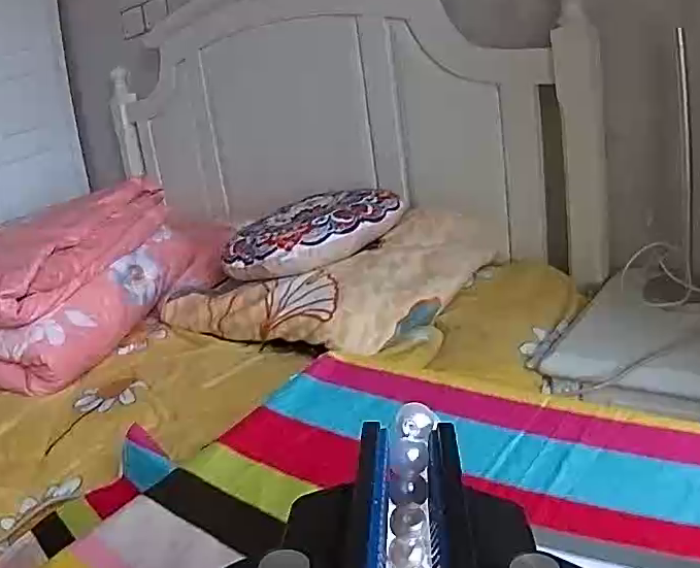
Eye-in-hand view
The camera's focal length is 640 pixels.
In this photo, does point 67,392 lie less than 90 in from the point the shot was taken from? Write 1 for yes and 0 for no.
1
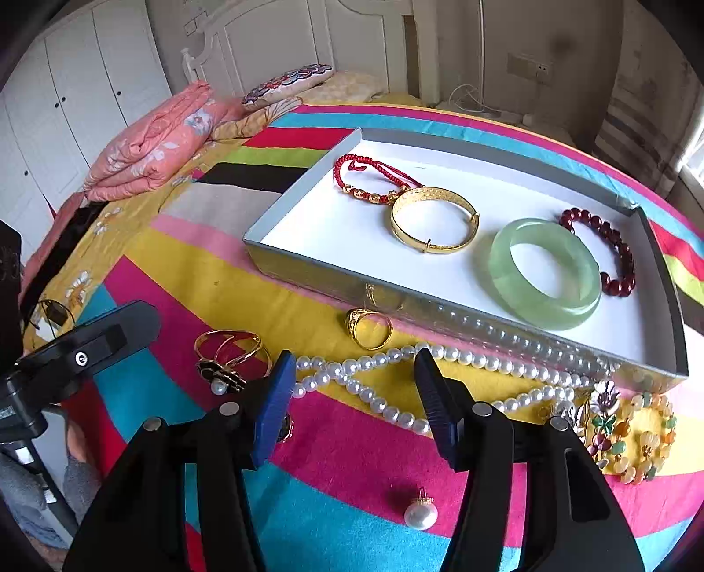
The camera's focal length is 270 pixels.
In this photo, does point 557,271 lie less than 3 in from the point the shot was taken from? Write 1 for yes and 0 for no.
0
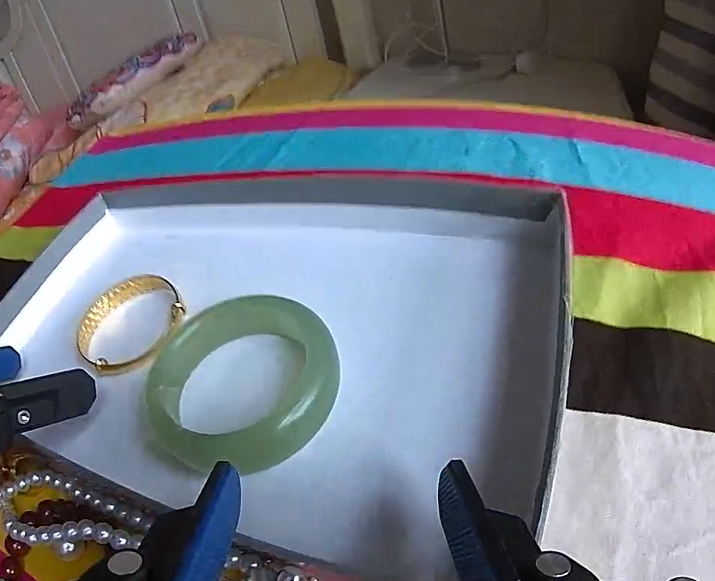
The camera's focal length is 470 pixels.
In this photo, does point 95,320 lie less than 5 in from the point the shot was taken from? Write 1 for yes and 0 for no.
0
